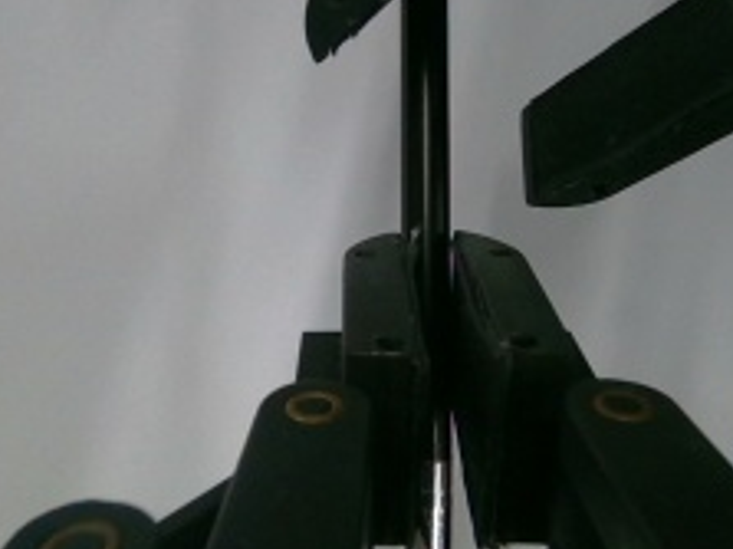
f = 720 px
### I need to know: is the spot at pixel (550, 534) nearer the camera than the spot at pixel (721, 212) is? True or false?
True

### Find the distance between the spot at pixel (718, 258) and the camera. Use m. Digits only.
0.197

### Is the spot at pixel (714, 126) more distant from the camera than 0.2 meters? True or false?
False

